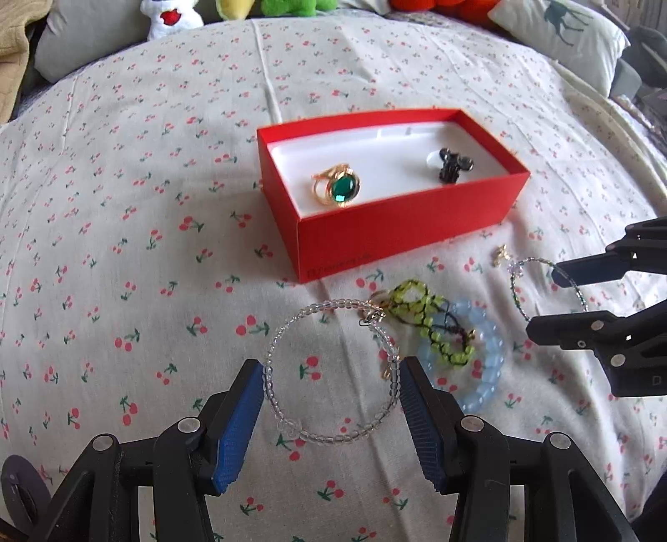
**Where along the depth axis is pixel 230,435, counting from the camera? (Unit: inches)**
2.9

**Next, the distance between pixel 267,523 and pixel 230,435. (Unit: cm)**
8.6

